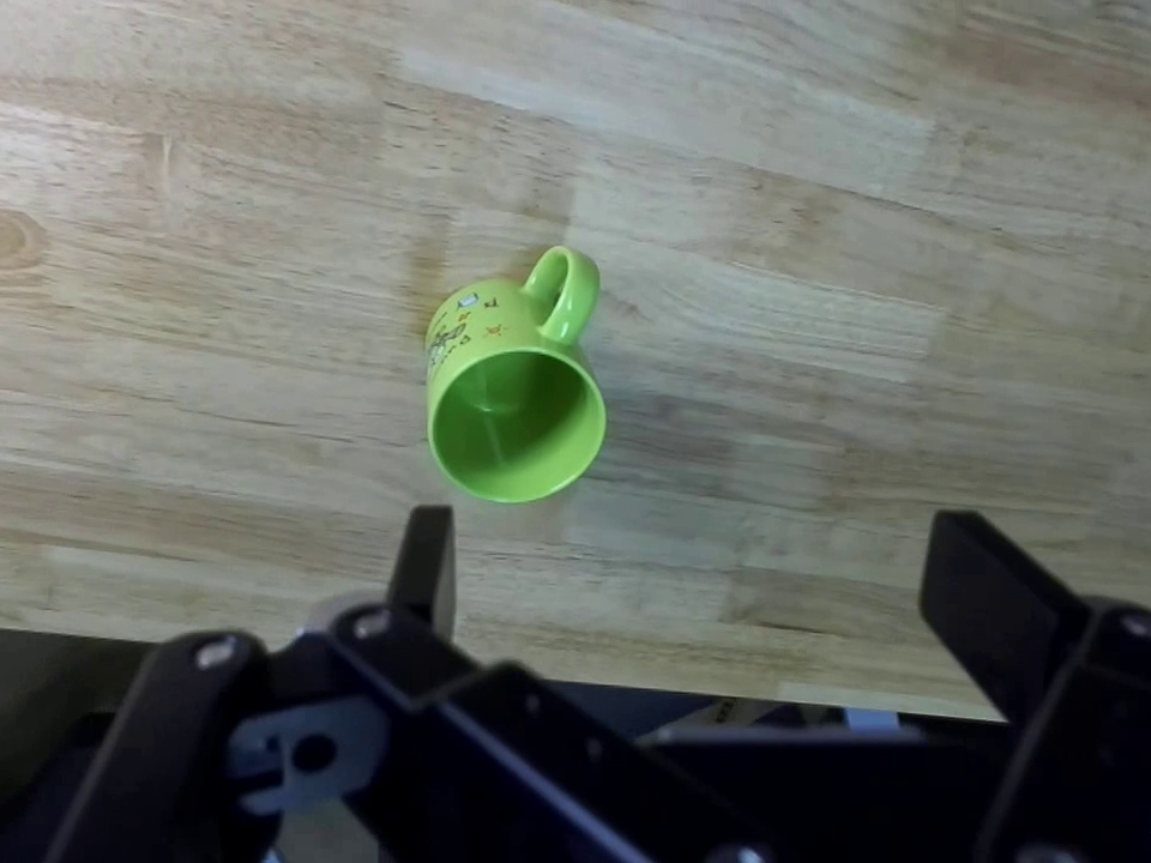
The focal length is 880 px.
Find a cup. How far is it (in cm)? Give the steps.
Pixel: (517, 420)
Endpoints: (509, 280), (519, 502)
Size in the image = √((519 - 509)² + (502 - 280)²) = 222 px
Actual size ≈ 11.8 cm
Depth = focal length × actual size / size in the image = 880 × 11.8 / 222 = 46.8 cm
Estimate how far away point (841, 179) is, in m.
0.477
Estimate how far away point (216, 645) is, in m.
0.107
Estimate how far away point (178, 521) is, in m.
0.534
